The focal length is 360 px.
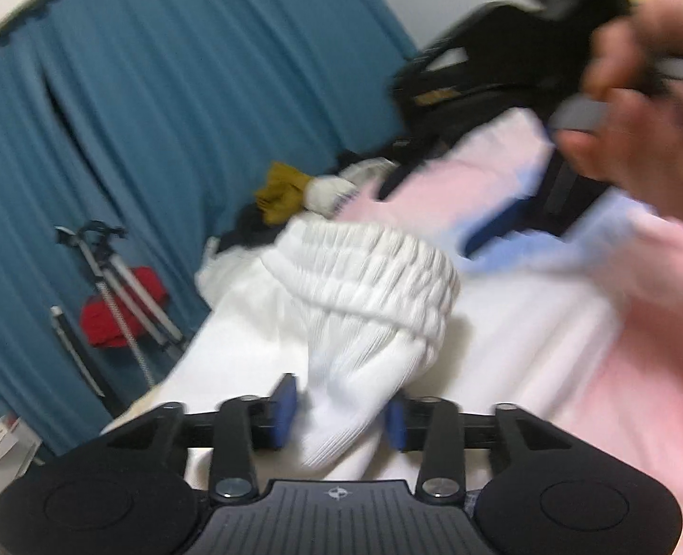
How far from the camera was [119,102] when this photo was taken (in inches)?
38.23

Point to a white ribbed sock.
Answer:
(358, 310)

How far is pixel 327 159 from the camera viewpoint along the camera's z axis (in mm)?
1327

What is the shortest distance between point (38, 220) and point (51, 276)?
22.2 centimetres

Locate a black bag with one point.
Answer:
[477,63]

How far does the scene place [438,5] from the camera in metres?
1.114

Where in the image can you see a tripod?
[121, 282]

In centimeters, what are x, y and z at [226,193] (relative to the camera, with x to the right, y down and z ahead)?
(-41.1, -30.6, 121.3)

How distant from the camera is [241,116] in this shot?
116.3cm

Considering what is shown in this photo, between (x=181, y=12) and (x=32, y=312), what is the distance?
1282 mm

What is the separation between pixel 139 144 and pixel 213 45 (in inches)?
18.02

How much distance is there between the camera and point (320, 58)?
3.921 feet

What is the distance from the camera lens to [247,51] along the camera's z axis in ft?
3.642

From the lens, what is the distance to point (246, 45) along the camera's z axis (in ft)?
3.609

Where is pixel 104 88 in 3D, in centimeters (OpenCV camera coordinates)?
(-83.9, -69.3, 92.9)

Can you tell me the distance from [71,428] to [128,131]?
4.092ft

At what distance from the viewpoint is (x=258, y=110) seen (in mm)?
1179
